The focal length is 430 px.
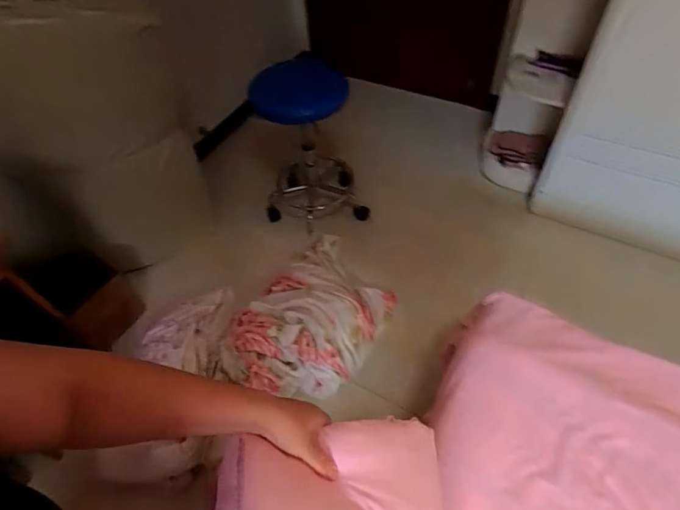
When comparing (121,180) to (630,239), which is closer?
(121,180)

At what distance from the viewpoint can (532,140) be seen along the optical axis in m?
1.75

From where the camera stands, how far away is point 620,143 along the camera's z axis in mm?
1458

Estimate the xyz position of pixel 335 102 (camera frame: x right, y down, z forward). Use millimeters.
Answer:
(-16, -501, 1414)

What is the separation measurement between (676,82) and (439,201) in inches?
41.17

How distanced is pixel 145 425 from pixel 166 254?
52.70 inches

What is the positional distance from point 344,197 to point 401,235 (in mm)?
526

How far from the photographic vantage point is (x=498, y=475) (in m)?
0.78

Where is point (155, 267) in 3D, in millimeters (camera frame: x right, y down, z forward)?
(-703, 47, 1641)

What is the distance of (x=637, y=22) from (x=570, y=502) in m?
1.21

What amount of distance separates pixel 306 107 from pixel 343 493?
45.56 inches

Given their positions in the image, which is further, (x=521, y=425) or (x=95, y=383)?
(x=521, y=425)

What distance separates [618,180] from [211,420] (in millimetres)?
1650

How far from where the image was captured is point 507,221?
6.483 feet

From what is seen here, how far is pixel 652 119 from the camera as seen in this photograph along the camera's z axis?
4.431 ft

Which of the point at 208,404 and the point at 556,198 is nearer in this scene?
the point at 208,404

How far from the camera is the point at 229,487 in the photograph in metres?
0.50

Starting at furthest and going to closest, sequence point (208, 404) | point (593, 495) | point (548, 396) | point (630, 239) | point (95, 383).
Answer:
point (630, 239), point (548, 396), point (593, 495), point (208, 404), point (95, 383)

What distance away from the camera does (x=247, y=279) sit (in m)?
1.86

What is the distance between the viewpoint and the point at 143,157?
153.9cm

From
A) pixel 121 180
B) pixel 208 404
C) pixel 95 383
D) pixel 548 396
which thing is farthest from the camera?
pixel 121 180

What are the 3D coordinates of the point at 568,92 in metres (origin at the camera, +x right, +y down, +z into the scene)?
(0.778, -0.553, 1.466)

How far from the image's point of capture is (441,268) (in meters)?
2.16
